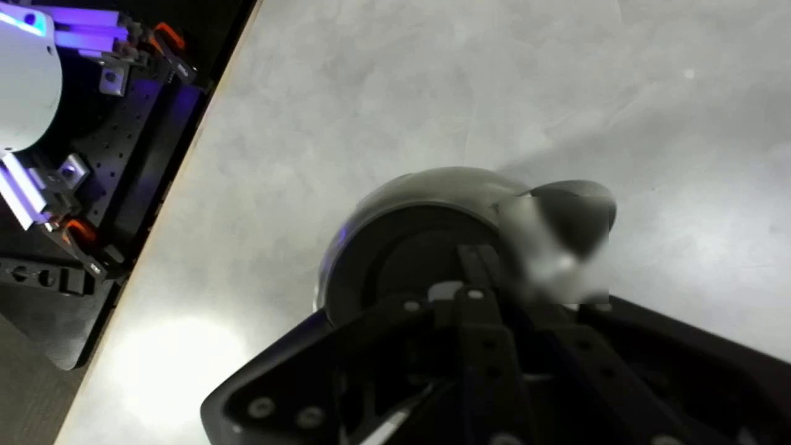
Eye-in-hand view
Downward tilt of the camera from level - 73 deg
